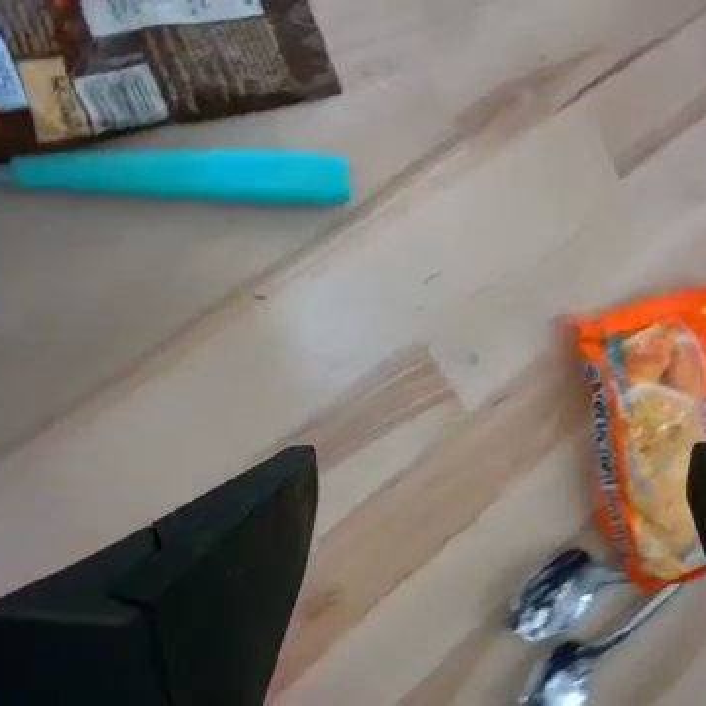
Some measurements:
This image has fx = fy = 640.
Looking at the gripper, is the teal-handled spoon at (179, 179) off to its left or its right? Left.
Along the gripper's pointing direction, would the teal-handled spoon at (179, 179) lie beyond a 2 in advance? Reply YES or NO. YES.
